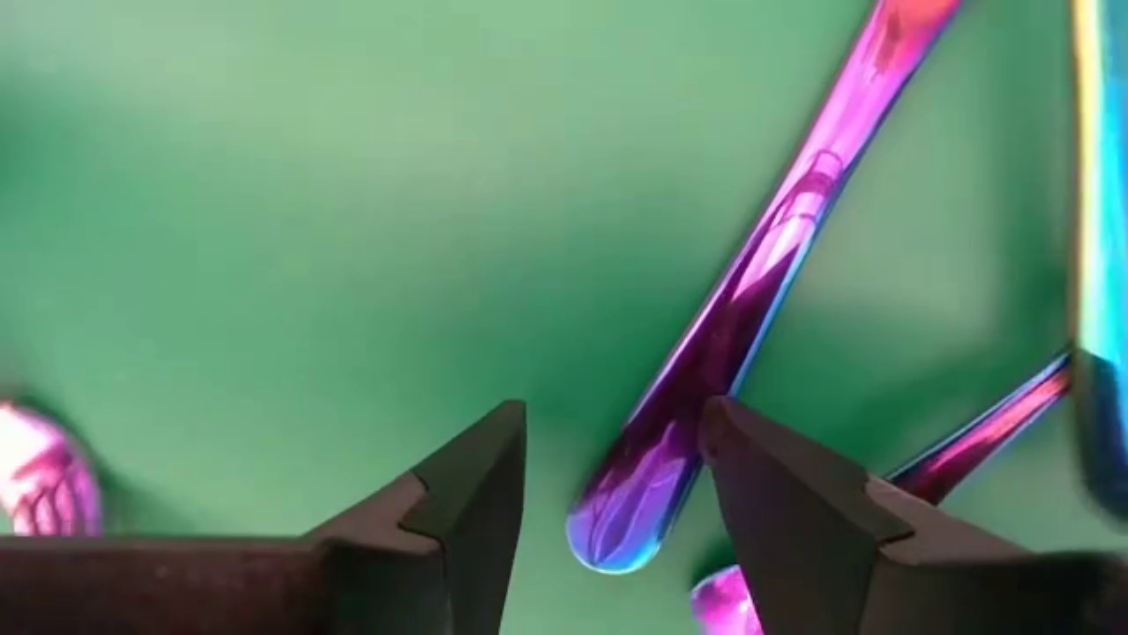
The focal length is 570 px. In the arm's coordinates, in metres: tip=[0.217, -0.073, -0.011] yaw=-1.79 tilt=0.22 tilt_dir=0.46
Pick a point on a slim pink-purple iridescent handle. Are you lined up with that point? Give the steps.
Slim pink-purple iridescent handle: at (741, 318)
Where the gripper would land: (621, 418)
Offset right in the picture ≈ 0.021 m
Offset up in the picture ≈ 0.020 m
Picture right, in the arm's axes = (cos(yaw), sin(yaw)) = (cos(-1.79), sin(-1.79)) = (-0.217, -0.976)
Picture up, in the arm's axes = (-sin(yaw), cos(yaw)) = (0.976, -0.217)
Move = offset right × picture right + offset up × picture up = 0.021 × (-0.217, -0.976) + 0.020 × (0.976, -0.217) = (0.015, -0.025) m
New position = tip + move = (0.217, -0.073) + (0.015, -0.025) = (0.232, -0.098) m
Distance to move = √(0.015² + (-0.025)²) = 0.029 m
Lined up (within 0.02 m)? 0.029 ≥ 0.02, so no
